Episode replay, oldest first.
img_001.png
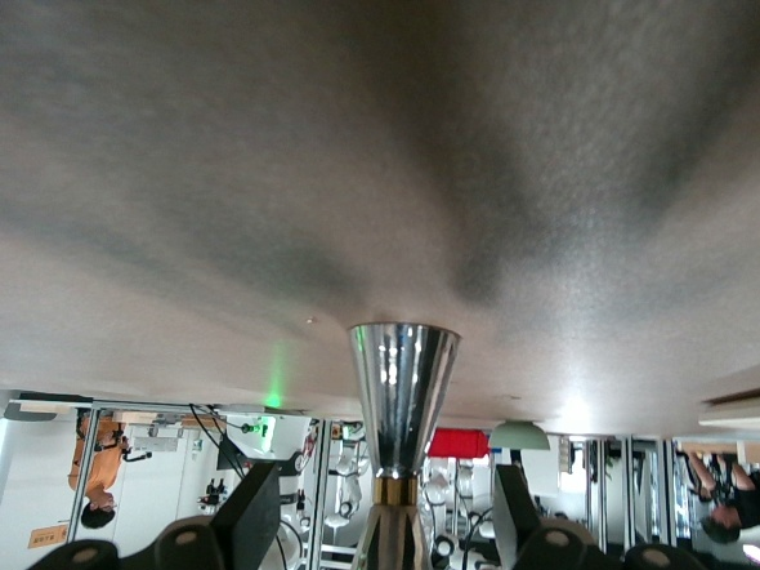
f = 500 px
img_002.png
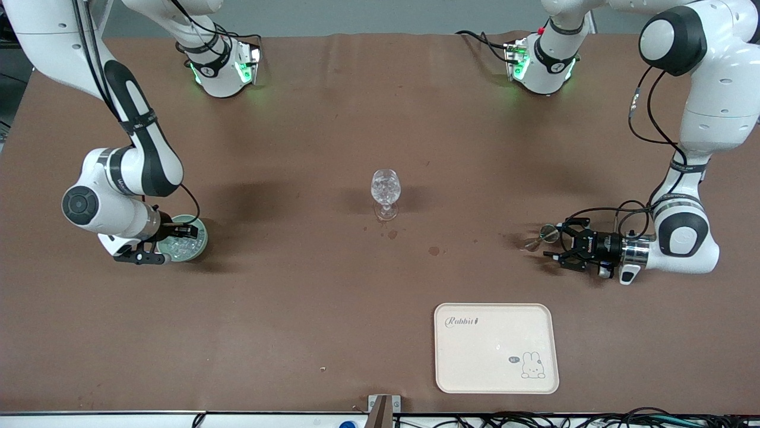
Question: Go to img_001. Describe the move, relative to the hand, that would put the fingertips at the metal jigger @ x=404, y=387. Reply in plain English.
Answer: To bring the fingertips to the metal jigger @ x=404, y=387, the gripper must move 0.6 centimeters to the right, 4.0 centimeters up and 0.3 centimeters back.

